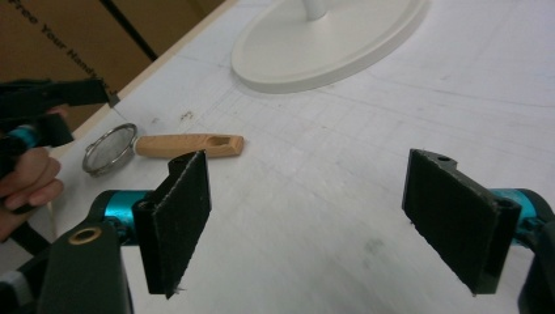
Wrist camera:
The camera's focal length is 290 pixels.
The small strainer at (110, 157) has a depth from the camera of 13.0 inches.
The spot at pixel (25, 174) has a depth from the camera of 10.3 inches.
The spot at pixel (441, 30) has a depth from the camera of 8.8 inches.
The spot at pixel (38, 130) has a depth from the camera of 7.7 inches.
The spot at pixel (237, 13) has a depth from the camera of 17.6 inches.
